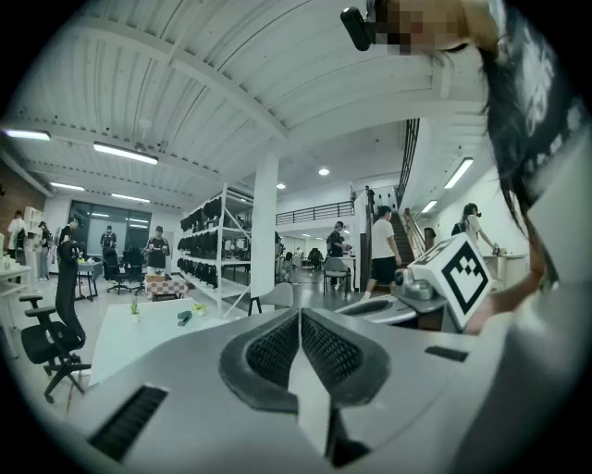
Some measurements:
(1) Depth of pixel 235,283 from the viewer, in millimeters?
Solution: 2165 millimeters
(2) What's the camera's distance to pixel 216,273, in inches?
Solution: 58.5 inches
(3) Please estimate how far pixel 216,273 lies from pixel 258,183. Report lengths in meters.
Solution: 1.372 meters
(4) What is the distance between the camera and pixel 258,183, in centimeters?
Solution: 196.9 centimeters
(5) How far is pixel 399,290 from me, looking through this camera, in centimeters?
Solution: 15.1 centimeters
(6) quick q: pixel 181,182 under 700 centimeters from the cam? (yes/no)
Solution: yes
